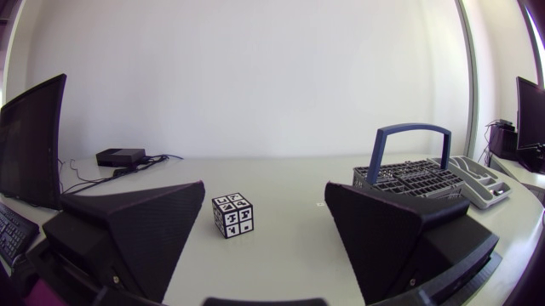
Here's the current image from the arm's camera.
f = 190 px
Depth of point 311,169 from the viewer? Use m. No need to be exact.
Depth: 0.67m.
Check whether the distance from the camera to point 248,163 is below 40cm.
no
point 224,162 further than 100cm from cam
no
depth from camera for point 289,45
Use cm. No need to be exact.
72cm from the camera.
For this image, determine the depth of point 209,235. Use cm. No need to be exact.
Maybe 33cm.
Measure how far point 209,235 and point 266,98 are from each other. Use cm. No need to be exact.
The distance is about 57cm.
